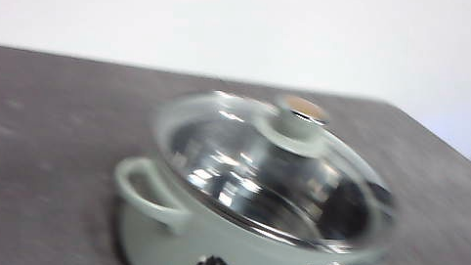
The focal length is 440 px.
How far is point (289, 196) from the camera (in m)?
0.51
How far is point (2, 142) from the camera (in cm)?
52.6
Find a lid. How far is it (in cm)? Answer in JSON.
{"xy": [231, 170], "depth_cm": 50.6}
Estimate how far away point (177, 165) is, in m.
0.34
